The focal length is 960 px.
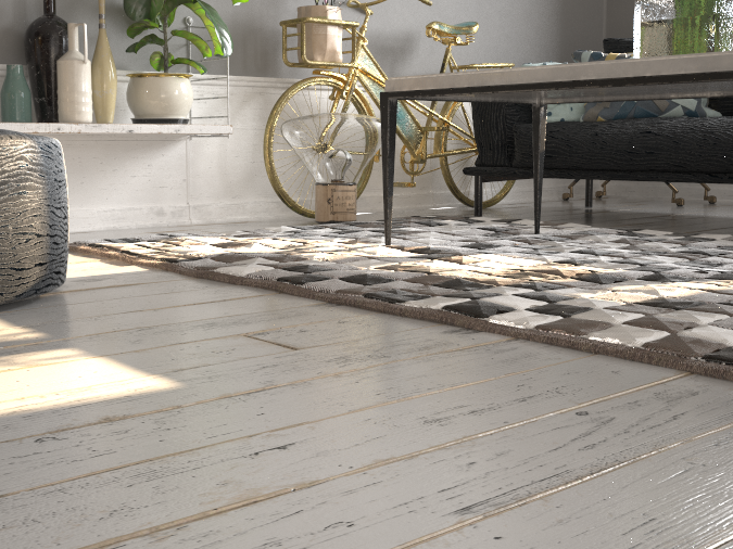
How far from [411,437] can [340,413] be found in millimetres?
121

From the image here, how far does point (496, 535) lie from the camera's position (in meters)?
0.81

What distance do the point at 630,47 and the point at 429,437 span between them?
3.56 m

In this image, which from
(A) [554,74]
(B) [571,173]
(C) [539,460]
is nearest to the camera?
(C) [539,460]

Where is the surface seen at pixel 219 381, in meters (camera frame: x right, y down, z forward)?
(-0.20, 0.15, 1.30)

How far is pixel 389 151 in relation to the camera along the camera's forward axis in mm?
2754

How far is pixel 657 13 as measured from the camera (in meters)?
2.40

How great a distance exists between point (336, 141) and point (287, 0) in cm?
84

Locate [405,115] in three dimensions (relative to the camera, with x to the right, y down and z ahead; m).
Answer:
(0.17, -0.72, 4.31)

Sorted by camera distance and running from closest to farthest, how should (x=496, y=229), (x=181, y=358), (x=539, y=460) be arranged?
(x=539, y=460)
(x=181, y=358)
(x=496, y=229)

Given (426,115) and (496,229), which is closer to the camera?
(496,229)

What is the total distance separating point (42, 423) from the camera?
43.5 inches

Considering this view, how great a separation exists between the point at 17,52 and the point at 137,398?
245 cm

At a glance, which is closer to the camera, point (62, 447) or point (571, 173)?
point (62, 447)

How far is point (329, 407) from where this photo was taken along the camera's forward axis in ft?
3.89

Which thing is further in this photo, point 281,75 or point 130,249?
point 281,75

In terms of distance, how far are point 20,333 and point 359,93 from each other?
273cm

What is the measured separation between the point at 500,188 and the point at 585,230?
1.53 m

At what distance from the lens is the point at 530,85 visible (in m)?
2.36

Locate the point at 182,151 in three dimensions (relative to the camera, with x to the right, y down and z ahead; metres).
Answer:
(-0.73, -0.49, 3.77)

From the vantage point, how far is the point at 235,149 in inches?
155

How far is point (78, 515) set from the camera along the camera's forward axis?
32.8 inches

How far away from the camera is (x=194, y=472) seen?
3.10 feet
